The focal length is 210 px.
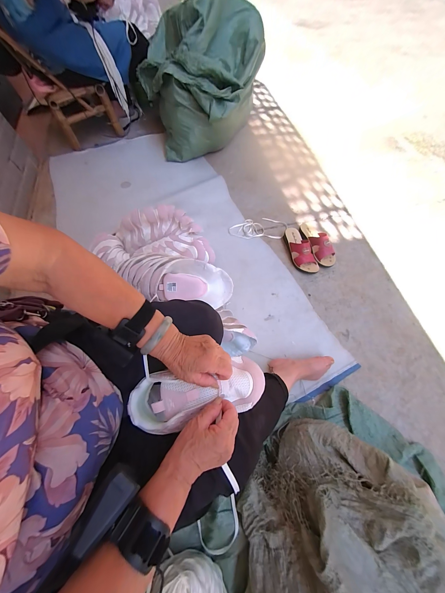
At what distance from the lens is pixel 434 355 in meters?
0.733

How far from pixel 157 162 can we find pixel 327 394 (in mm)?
1293

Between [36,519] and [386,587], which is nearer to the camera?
[36,519]

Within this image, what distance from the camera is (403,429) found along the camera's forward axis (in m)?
0.651

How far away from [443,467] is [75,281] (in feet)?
3.317

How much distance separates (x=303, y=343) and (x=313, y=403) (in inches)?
7.36

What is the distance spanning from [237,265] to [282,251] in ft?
0.677

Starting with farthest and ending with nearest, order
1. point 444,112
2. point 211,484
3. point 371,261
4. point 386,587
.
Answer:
point 444,112
point 371,261
point 386,587
point 211,484

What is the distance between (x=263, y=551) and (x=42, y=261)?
2.264 feet

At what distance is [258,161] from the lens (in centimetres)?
112.9

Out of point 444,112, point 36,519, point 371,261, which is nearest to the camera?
point 36,519

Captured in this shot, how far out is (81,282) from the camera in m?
0.256

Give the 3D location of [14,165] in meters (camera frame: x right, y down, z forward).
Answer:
(-0.886, -0.559, 0.907)

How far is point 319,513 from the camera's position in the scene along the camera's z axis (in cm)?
40.3

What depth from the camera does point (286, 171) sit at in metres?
1.083

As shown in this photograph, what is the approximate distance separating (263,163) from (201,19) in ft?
1.868

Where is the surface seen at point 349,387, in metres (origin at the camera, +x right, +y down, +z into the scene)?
(0.408, 0.292, 0.686)

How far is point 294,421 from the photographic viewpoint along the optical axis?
2.006 feet

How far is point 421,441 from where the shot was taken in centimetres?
63.2

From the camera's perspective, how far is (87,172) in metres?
1.122

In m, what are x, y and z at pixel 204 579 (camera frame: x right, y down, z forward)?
(-0.039, 0.608, 0.458)

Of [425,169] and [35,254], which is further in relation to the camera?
[425,169]

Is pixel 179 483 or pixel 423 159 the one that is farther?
pixel 423 159
